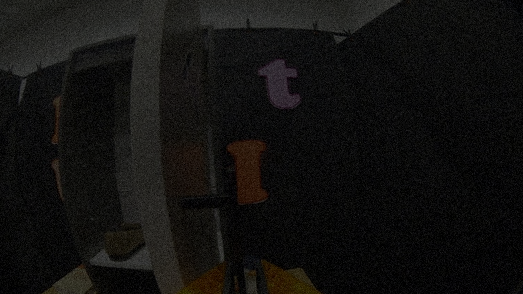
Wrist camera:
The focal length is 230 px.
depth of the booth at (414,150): 0.76 meters
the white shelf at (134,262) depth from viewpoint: 0.39 meters
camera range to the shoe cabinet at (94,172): 0.51 meters
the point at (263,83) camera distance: 1.03 meters
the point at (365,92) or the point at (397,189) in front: the point at (397,189)
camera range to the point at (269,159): 1.00 meters
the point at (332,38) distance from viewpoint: 1.04 meters
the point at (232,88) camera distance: 1.02 meters
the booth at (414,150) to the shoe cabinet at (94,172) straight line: 1.10 meters
